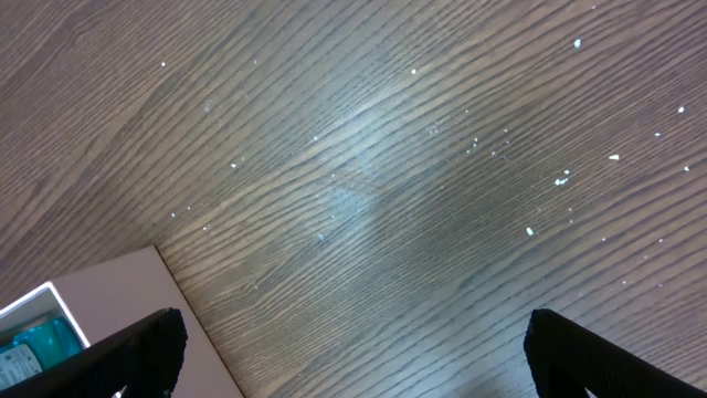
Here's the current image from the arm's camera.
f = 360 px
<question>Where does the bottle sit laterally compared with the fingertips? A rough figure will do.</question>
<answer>left by 29 cm</answer>
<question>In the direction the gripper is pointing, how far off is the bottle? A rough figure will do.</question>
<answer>17 cm</answer>
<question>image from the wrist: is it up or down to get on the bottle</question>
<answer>down</answer>
